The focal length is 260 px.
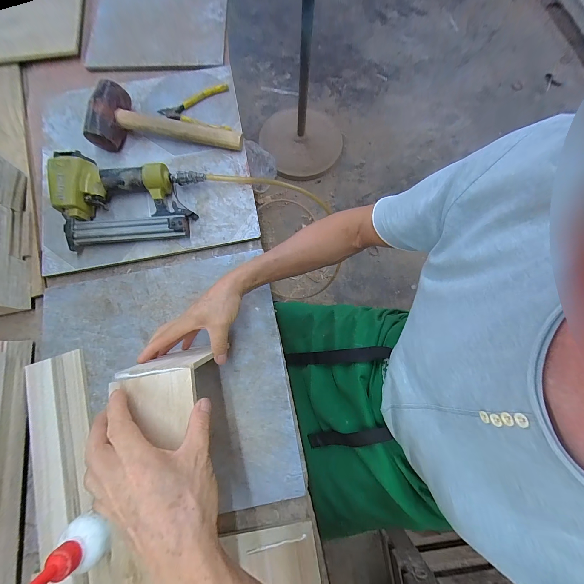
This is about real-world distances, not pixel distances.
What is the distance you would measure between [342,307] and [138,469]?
44.6 centimetres

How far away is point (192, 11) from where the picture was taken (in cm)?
56.0

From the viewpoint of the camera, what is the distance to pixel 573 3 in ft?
4.682

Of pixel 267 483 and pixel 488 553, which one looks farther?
pixel 267 483

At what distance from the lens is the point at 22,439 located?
396 mm

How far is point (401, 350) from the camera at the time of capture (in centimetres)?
32.9

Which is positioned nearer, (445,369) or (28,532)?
(445,369)

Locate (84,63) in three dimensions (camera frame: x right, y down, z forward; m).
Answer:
(-0.453, -0.498, 0.561)

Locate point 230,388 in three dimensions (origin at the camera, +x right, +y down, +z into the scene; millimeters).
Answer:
(-100, 157, 417)

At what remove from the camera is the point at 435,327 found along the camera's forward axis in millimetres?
258

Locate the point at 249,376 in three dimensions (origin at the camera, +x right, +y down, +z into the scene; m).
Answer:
(-0.069, 0.137, 0.421)

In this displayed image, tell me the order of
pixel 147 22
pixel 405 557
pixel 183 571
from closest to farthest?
1. pixel 183 571
2. pixel 147 22
3. pixel 405 557

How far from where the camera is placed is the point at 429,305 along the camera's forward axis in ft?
0.909

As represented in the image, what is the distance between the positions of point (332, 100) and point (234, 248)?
4.108 feet

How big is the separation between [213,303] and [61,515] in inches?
15.25

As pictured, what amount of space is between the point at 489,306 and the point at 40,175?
0.761 m

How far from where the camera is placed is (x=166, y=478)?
198 millimetres

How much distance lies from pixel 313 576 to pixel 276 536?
69mm

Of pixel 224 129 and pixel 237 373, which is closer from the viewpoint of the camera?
pixel 237 373

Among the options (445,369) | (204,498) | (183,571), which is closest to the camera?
(183,571)

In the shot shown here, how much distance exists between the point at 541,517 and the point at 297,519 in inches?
12.30

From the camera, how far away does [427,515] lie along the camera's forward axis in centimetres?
37.6

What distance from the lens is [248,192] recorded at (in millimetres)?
490
